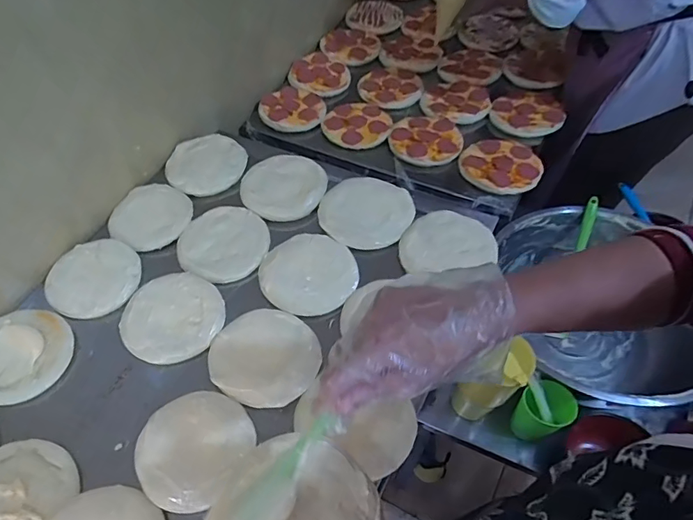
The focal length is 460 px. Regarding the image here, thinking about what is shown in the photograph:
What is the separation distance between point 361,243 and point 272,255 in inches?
5.56

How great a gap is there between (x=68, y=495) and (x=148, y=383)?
165mm

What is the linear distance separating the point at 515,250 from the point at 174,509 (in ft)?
2.559

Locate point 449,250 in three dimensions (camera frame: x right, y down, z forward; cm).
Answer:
(14.9, -1.1, 71.9)

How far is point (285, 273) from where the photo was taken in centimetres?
68.8

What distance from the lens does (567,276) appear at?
0.373 m

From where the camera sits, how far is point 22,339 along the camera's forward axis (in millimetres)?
605

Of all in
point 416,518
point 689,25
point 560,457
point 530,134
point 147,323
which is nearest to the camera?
point 147,323

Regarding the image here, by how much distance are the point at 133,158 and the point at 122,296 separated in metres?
0.276

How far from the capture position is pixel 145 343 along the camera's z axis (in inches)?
24.51

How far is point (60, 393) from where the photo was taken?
582 millimetres

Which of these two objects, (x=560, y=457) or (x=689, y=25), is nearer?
(x=560, y=457)

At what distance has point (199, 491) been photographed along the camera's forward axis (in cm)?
49.7

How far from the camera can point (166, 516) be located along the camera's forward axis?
1.587 feet

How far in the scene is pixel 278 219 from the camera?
0.788m

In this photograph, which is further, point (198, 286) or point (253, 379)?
point (198, 286)

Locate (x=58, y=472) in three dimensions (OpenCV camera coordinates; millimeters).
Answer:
(-352, 258, 501)

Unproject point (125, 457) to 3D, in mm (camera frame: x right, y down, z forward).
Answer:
(-279, 249, 531)

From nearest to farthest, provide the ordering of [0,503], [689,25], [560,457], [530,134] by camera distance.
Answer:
[0,503] < [560,457] < [689,25] < [530,134]

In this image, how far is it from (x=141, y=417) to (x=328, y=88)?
34.14 inches

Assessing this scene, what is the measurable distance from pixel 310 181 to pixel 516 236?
1.389 feet

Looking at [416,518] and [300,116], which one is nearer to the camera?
[300,116]

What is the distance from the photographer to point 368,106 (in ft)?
3.584
